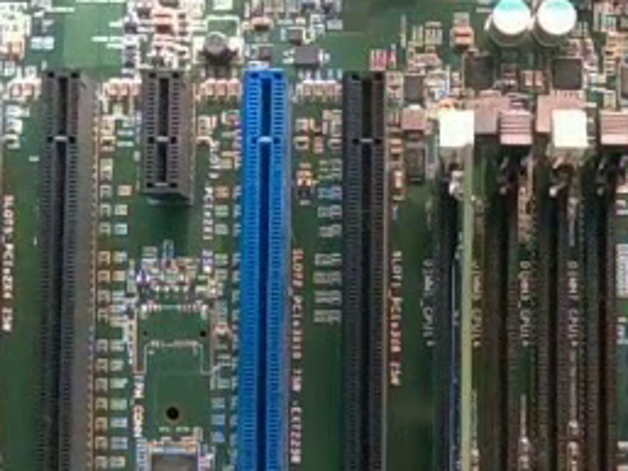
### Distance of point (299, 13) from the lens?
21.3 cm

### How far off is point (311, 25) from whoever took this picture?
21.2 cm

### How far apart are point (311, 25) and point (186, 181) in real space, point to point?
4.4 cm

